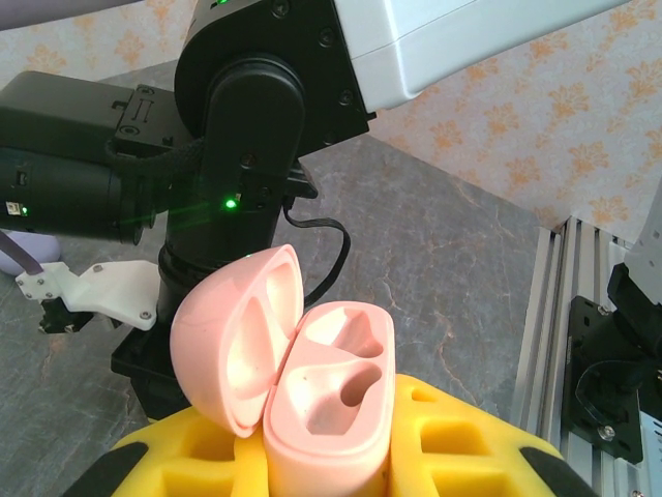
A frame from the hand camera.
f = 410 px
Who's closer to the camera, the open pink case at pixel (333,391) or point (77,60)? The open pink case at pixel (333,391)
Point (627,262) — depth? 35.4 cm
Determine the distance from point (22,301) to the open pink case at pixel (333,391). 37.1 cm
Can you tell if point (607,24) is closer to the camera than point (22,301)? No
Tell me the distance from the viewpoint to point (642,74). 53.9 cm
So how far away from us is point (284,165) in this picture? 15.4 cm
Checking: how far is point (607,24) from point (473,339)? 45.4 cm
